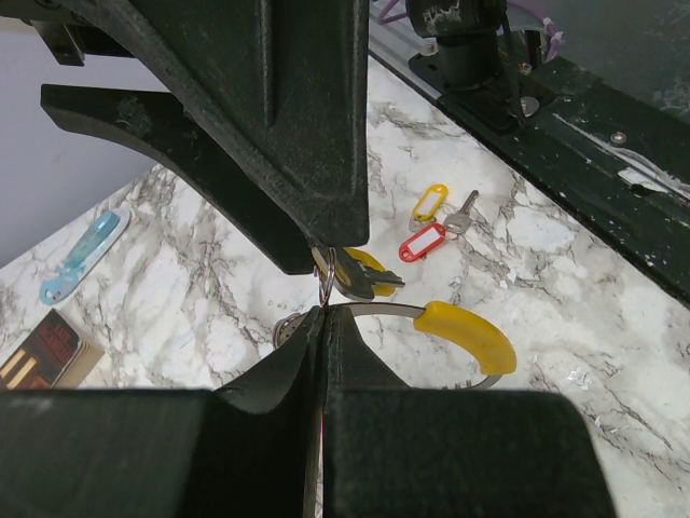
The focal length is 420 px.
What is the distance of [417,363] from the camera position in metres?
0.341

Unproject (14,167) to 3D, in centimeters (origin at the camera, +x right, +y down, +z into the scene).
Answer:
(-49.9, -14.5, 62.3)

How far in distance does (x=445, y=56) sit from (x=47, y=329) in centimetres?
57.0

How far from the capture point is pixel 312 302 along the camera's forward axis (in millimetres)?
412

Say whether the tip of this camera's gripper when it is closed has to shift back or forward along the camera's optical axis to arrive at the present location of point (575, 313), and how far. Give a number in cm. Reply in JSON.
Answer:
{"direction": "forward", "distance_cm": 16.8}

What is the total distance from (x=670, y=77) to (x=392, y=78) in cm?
30.1

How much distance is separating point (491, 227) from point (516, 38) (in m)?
0.284

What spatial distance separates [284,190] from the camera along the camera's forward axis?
99 millimetres

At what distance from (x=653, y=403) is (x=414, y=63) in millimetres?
459

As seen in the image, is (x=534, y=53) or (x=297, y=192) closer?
(x=297, y=192)

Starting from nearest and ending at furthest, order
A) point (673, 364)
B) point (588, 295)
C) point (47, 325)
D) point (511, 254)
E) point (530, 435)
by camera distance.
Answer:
point (530, 435) < point (673, 364) < point (588, 295) < point (511, 254) < point (47, 325)

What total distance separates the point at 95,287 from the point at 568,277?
554mm

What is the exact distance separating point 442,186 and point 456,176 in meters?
0.019

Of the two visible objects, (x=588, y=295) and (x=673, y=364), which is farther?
(x=588, y=295)

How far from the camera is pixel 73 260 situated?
1.965ft

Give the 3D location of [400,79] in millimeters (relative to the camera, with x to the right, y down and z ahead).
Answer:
(68, -243, 552)

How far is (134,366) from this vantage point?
0.452 m

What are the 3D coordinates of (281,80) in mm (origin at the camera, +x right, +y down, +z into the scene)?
(-16, -43, 98)

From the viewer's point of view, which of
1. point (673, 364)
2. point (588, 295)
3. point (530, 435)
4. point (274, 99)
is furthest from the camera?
point (588, 295)

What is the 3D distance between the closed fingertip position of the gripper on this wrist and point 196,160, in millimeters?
78

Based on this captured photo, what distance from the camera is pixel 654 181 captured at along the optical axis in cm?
34.8

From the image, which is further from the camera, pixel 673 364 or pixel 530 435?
pixel 673 364

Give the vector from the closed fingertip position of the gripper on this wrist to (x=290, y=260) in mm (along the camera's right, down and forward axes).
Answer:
(-16, -20, 17)

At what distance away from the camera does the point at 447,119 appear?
477 millimetres

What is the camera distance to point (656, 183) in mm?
347

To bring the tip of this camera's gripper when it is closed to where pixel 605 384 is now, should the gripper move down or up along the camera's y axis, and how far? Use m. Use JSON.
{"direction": "down", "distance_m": 0.063}

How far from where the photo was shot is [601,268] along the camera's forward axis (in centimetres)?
32.8
